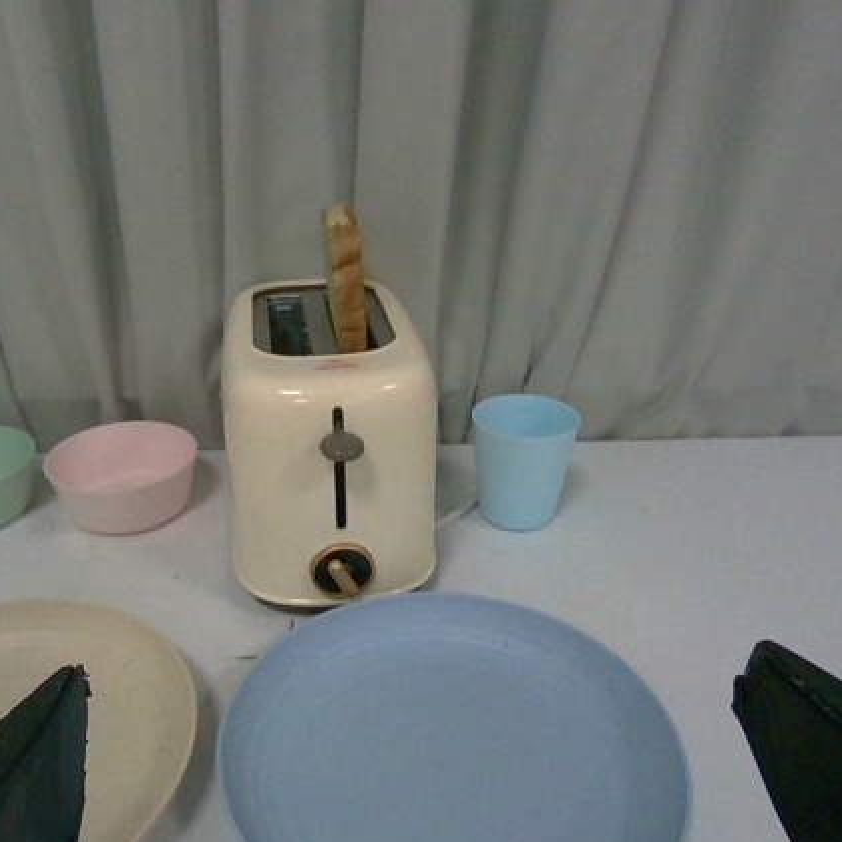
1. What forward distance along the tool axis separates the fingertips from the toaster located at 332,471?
33.4 cm
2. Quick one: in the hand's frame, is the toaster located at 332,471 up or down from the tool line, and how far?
down 15.3 cm
